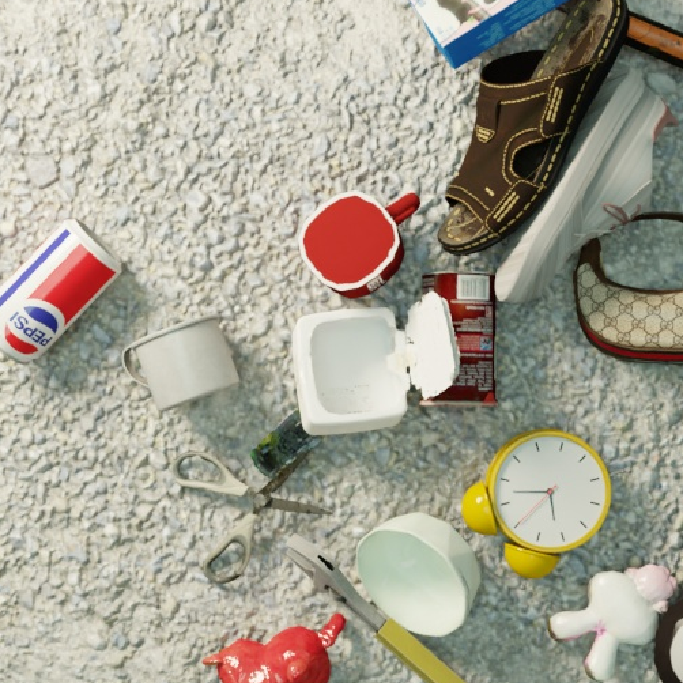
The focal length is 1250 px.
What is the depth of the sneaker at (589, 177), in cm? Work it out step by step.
Edge pixels: (664, 78), (535, 298)
Real size across the line of sight ≈ 22.5 cm
Size in the image = √((664 − 535)² + (298 − 78)²) = 255 px
Depth = focal length × real size / size in the image = 1250 × 22.5 / 255 = 110.3 cm
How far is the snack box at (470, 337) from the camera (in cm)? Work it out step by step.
Edge pixels: (459, 272), (459, 404)
Real size across the line of sight ≈ 12.0 cm
Size in the image = 404 − 272 = 132 px
Depth = focal length × real size / size in the image = 1250 × 12.0 / 132 = 113.6 cm
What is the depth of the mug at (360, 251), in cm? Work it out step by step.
Edge pixels: (300, 246), (404, 247)
Real size across the line of sight ≈ 9.3 cm
Size in the image = √((404 − 300)² + (247 − 246)²) = 104 px
Depth = focal length × real size / size in the image = 1250 × 9.3 / 104 = 111.8 cm
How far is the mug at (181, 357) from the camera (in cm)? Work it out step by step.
Edge pixels: (127, 373), (226, 338)
Real size across the line of sight ≈ 9.7 cm
Size in the image = √((226 − 127)² + (373 − 338)²) = 105 px
Depth = focal length × real size / size in the image = 1250 × 9.7 / 105 = 115.5 cm
